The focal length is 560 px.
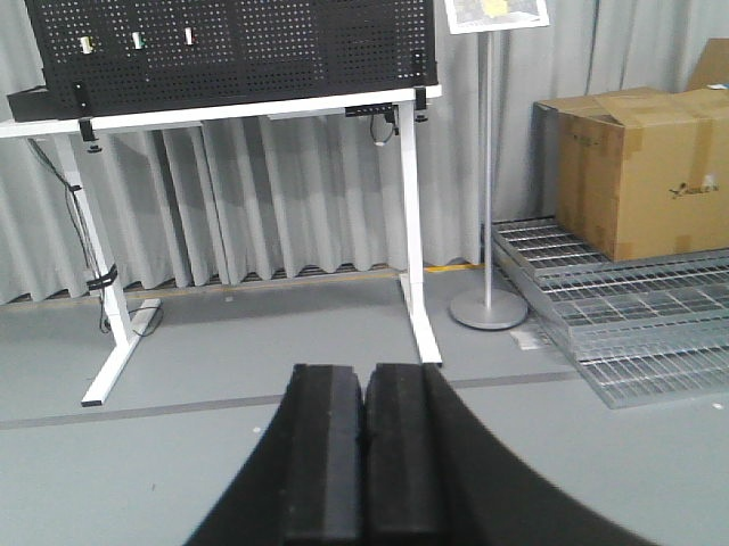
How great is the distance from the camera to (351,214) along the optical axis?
7.528 feet

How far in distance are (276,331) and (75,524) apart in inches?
34.55

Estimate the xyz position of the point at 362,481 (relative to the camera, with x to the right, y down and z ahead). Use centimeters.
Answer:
(0.0, 3.4, 8.5)

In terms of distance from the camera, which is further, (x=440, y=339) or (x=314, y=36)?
(x=440, y=339)

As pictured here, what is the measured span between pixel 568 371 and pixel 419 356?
446mm

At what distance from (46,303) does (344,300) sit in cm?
126.2

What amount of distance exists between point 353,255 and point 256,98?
3.376 feet

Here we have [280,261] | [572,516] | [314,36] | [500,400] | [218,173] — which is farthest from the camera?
[280,261]

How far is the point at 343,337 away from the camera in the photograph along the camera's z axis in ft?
6.404

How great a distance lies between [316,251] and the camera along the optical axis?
2380 mm

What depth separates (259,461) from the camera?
0.089 meters

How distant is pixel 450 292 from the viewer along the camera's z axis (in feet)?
7.237

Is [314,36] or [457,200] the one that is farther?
[457,200]

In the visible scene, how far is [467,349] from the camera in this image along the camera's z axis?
5.992 feet

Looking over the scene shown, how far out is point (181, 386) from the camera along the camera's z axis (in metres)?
1.763

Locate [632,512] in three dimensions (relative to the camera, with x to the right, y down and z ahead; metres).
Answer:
(0.569, 0.544, 1.206)

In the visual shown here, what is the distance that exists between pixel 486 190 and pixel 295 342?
0.826 m

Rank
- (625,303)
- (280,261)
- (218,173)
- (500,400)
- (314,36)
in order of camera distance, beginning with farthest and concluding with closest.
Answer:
(280,261), (218,173), (625,303), (500,400), (314,36)

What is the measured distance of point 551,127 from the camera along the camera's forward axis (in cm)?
236.6

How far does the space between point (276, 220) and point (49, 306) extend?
3.350 feet

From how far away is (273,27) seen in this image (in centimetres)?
140.4

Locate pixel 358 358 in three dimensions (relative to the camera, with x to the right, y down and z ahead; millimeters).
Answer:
(-18, 333, 1821)

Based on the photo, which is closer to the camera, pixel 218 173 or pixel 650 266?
pixel 650 266
